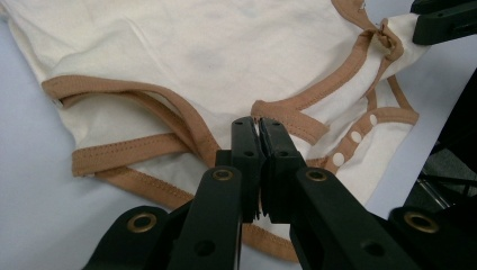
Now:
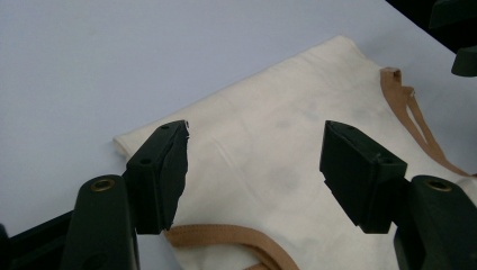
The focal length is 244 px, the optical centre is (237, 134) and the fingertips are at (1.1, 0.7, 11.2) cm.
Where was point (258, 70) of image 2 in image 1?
out of view
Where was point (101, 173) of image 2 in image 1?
out of view
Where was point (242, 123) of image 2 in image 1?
[164, 8]
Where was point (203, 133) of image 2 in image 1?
[113, 10]
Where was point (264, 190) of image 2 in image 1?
[181, 67]
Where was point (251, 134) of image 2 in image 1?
[173, 19]
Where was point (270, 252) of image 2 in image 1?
[178, 108]
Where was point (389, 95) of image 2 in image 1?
[338, 2]
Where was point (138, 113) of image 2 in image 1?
out of view
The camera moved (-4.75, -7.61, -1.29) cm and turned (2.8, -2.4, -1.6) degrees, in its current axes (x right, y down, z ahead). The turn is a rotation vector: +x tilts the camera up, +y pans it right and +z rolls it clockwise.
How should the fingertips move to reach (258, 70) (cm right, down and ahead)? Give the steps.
Same point in image 1: out of view, so can't triangulate
Depth by eye ≈ 23.2 cm
Right of the camera = (x - centre x) * depth / focal length = (258 - 237) * 23.2 / 244 = 2.0 cm
Down from the camera = (y - centre y) * depth / focal length = (70 - 134) * 23.2 / 244 = -6.1 cm
From the fingertips = (right, down, depth) - fingertips = (2.0, -6.1, 23.2) - (1.1, 0.7, 11.2) = (0.9, -6.8, 12.0) cm
Between the fingers? no
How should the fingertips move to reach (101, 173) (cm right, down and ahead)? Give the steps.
Same point in image 1: out of view, so can't triangulate
Depth by eye ≈ 14.9 cm
Right of the camera = (x - centre x) * depth / focal length = (101 - 237) * 14.9 / 244 = -8.3 cm
Down from the camera = (y - centre y) * depth / focal length = (173 - 134) * 14.9 / 244 = 2.4 cm
From the fingertips = (right, down, depth) - fingertips = (-8.3, 2.4, 14.9) - (1.1, 0.7, 11.2) = (-9.4, 1.7, 3.7) cm
Between the fingers? no
